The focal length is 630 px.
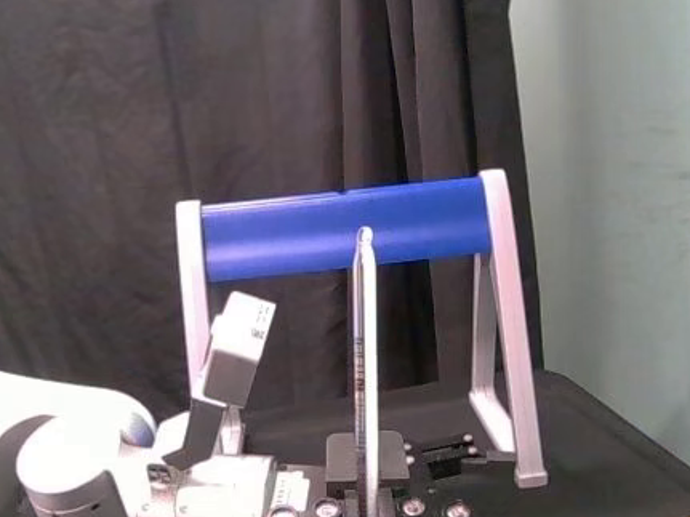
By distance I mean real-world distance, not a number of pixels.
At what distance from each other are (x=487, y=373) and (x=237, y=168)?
2.326ft

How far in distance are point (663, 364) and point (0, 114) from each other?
134.5 cm

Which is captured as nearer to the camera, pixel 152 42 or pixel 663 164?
pixel 663 164

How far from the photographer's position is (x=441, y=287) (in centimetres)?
95.7

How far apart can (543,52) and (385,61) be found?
368 millimetres

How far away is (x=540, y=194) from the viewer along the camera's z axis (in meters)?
1.32

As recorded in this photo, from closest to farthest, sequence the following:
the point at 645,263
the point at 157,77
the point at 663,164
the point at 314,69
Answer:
the point at 663,164 < the point at 645,263 < the point at 314,69 < the point at 157,77

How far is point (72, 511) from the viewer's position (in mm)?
361

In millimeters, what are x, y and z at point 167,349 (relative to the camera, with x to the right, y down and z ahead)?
(-376, 192, 1333)

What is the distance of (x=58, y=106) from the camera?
1.26 m

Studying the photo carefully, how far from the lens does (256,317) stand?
0.30m

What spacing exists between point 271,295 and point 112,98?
51.1 cm

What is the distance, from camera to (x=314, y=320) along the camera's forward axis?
1.18 metres

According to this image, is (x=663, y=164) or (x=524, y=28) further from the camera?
(x=524, y=28)

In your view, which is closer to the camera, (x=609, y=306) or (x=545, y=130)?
(x=609, y=306)

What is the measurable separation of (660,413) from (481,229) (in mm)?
683

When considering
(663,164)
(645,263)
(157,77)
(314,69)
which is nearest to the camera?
(663,164)

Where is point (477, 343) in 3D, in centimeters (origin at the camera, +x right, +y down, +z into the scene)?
(14.0, 8.9, 67.7)

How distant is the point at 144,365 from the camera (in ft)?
4.43

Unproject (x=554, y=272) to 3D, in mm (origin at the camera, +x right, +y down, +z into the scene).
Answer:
(432, 29, 1315)

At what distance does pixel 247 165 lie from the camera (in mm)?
1220

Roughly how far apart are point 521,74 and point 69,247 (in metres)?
1.02

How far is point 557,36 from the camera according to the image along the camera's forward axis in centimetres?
114.7
